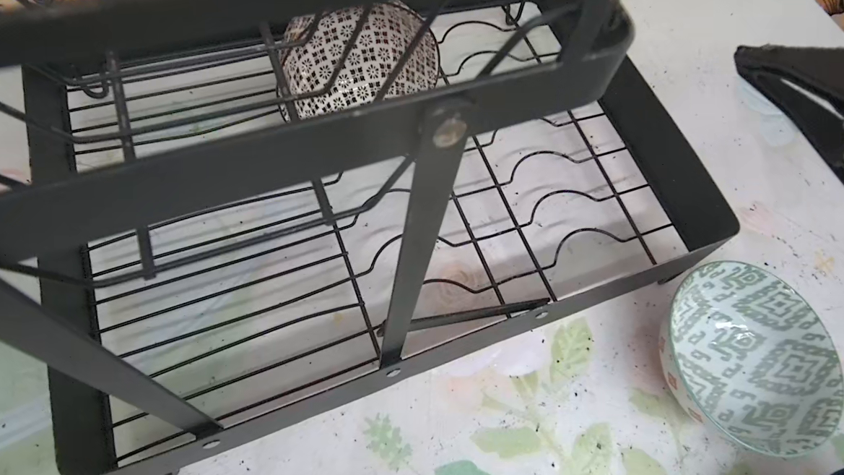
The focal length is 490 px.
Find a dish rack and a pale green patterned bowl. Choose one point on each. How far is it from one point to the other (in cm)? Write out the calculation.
Dish rack: at (235, 260), depth ≈ 33.7 cm
Pale green patterned bowl: at (750, 360), depth ≈ 35.9 cm
Gap across the image ≈ 37.7 cm
Depth gap = 35.9 - 33.7 = 2.2 cm
Total distance = √(gap across the image² + depth gap²) = √(37.7² + 2.2²) = 37.8 cm
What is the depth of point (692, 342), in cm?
36.2
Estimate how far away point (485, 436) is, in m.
0.318
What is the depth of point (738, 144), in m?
0.466
